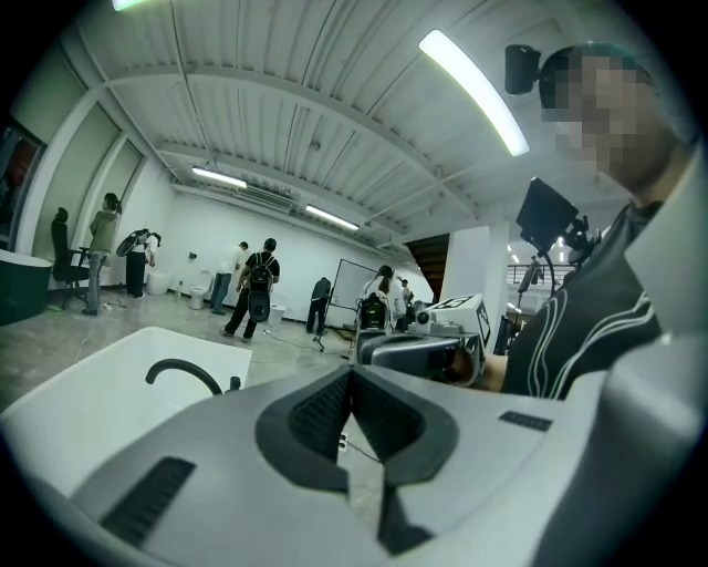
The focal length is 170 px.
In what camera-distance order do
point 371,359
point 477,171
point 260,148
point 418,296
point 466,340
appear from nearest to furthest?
point 371,359, point 466,340, point 477,171, point 260,148, point 418,296

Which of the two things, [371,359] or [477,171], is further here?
[477,171]

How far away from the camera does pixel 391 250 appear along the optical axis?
469.4cm

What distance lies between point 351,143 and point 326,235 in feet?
8.65

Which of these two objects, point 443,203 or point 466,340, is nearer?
point 466,340

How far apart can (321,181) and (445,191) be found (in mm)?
1987

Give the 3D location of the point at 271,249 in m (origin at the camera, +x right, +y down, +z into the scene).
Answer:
(-1.193, -0.517, 2.327)

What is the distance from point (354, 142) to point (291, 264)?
9.988ft

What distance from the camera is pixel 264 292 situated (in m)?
2.21

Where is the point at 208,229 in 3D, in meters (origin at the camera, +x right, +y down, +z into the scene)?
(-3.346, -1.278, 3.103)

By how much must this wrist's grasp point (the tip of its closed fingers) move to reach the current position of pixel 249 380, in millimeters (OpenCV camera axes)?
(-1025, 906, 1269)

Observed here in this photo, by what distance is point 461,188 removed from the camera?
6.170 feet

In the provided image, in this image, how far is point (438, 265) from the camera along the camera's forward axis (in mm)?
3799

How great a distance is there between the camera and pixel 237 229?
11.171ft

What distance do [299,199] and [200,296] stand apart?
2.90 m

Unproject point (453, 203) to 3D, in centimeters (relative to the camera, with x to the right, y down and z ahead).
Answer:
(160.3, -128.4, 225.4)

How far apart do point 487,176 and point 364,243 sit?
3346 mm

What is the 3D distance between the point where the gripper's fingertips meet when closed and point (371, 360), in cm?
1.7

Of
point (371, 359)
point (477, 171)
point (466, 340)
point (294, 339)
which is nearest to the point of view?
point (371, 359)

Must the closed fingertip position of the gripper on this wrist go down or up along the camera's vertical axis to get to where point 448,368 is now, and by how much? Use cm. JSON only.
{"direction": "down", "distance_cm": 3.8}

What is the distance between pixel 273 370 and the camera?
1.71 meters

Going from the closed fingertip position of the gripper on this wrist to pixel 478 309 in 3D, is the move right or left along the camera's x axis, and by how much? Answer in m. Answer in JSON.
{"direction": "right", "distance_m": 0.144}

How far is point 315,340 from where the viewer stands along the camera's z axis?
309.4 centimetres

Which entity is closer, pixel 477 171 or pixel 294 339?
pixel 477 171

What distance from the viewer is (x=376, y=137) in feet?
4.43

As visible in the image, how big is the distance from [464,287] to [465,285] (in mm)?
41

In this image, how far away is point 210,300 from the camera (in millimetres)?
2919
